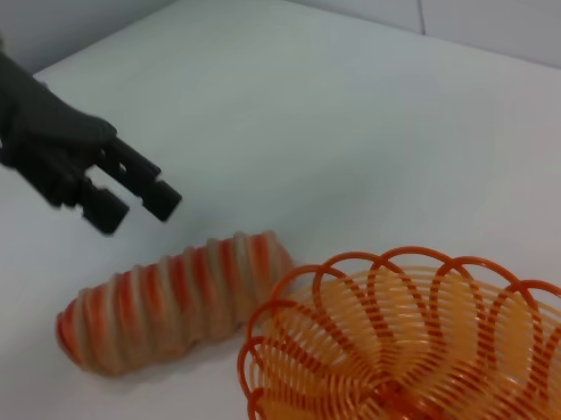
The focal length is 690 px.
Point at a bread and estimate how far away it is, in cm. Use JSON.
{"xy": [173, 312], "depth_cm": 39.9}
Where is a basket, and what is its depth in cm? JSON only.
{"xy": [413, 346], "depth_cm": 34.7}
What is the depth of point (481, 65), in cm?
55.1
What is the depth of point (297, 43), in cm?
70.2
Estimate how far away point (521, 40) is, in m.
0.527
